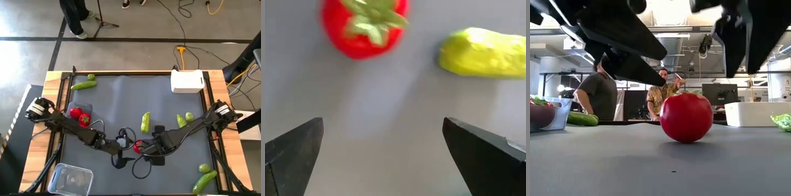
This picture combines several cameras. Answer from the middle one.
[INFO] jaw alignment to the tomato located at [363, 24]: Left 16 mm; up 61 mm.
[INFO] remaining stroke from the fingertips to the tomato located at [363, 24]: 29 mm.
